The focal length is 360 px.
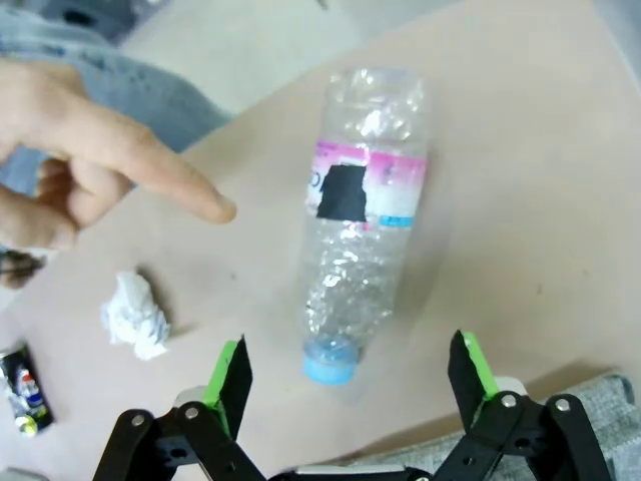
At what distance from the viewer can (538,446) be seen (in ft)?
0.26

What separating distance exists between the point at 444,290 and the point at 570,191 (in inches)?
3.84

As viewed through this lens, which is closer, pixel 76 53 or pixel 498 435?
pixel 498 435

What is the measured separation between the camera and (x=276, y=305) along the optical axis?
0.23 metres

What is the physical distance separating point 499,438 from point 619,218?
17.9 cm

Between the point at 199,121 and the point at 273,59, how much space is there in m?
0.76

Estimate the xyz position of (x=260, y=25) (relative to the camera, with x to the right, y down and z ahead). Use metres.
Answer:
(-0.210, -0.819, 1.167)

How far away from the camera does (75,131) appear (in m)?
0.11

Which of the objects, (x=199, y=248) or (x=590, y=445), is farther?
(x=199, y=248)

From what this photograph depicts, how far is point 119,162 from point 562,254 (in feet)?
0.76

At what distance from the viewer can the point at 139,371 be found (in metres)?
0.28

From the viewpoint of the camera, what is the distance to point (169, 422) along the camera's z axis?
94 millimetres

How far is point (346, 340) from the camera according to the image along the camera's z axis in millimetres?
193

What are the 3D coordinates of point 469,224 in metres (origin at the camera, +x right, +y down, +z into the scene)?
(0.086, -0.014, 0.197)

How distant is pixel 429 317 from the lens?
208 millimetres

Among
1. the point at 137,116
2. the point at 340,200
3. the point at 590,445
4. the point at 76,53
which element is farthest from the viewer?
the point at 137,116

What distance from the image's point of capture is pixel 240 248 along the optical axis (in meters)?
0.24

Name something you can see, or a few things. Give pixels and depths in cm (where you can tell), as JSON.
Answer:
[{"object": "crumpled white paper wad", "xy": [135, 316], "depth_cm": 22.9}, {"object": "crushed dark can", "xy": [22, 392], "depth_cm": 31.1}, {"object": "clear plastic bottle", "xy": [366, 210]}]
